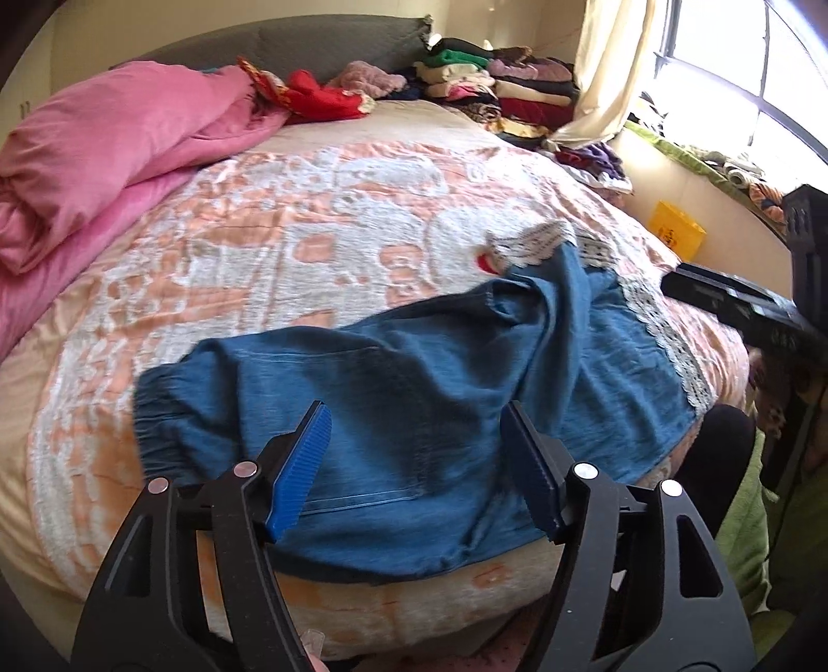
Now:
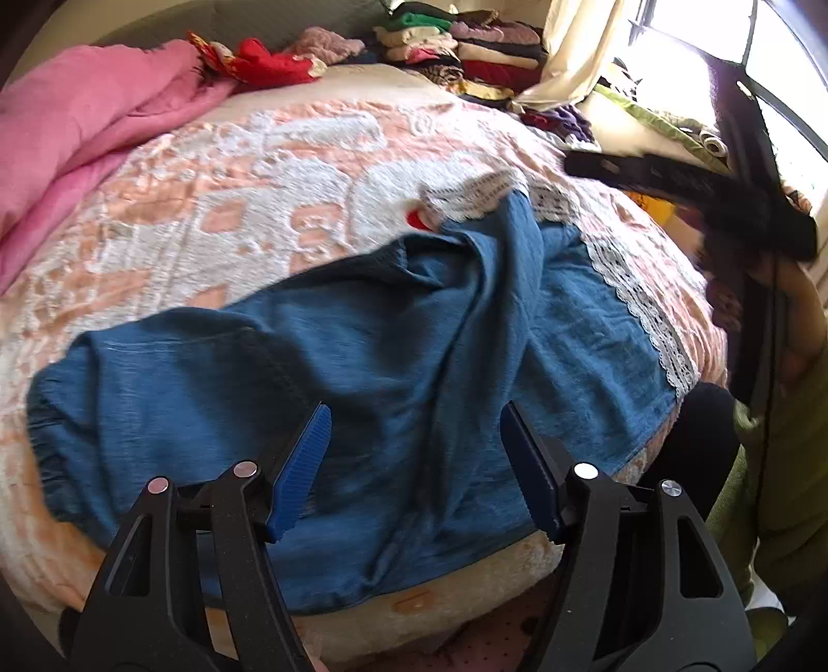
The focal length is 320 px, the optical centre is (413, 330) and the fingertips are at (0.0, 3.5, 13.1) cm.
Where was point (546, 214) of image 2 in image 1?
[590, 260]
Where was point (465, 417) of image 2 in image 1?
[537, 421]
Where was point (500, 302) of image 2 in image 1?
[561, 335]
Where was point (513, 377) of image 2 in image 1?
[571, 392]
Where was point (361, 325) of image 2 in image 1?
[459, 350]
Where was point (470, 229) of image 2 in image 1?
[534, 275]
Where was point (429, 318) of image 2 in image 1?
[513, 345]
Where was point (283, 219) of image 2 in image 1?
[373, 256]
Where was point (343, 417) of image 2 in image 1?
[453, 417]
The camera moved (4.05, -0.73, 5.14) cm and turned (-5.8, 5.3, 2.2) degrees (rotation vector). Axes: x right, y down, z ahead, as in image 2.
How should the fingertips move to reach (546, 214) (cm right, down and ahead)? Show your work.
Match in image 1: (590, 260)
Lens distortion: too large to triangulate
Depth ≈ 28.5 cm
Right of the camera ≈ 13.4 cm
Down from the camera ≈ -11.6 cm
From the fingertips = (right, down, depth) - fingertips = (13.4, -11.6, 28.5) - (0.0, 3.5, 13.1) = (13.4, -15.1, 15.4) cm
If I closed now, would that point be between the fingertips? no
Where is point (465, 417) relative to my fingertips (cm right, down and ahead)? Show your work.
Match in image 1: (537, 421)
Lens distortion: too large to triangulate
Depth ≈ 16.0 cm
Right of the camera ≈ 2.7 cm
Down from the camera ≈ 4.5 cm
From the fingertips = (right, down, depth) - fingertips = (2.7, 4.5, 16.0) - (0.0, 3.5, 13.1) = (2.7, 1.0, 2.9) cm
If I closed now, would that point be between the fingertips? no
